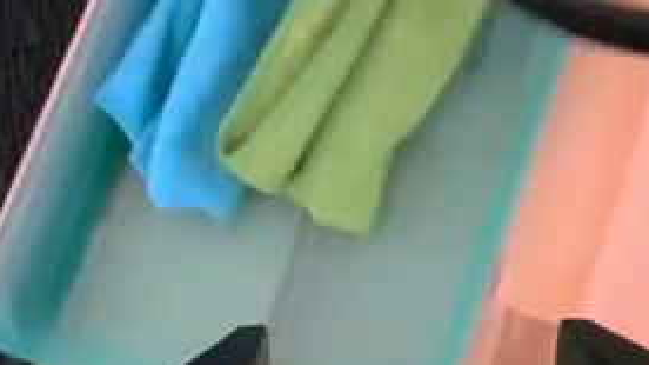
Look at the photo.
Distance of the teal basket near [368, 347] from the lens?
1) 33cm
2) 15cm
3) 7cm
4) 73cm
1
Taking depth into account, what's the distance between the teal basket near [368, 347] and the sky blue towel near [205, 41]?
1) 5cm
2) 9cm
3) 15cm
4) 25cm
3
Guess how far the lime green towel near [356, 74] is from the lens.
1) 7cm
2) 15cm
3) 32cm
4) 3cm
3
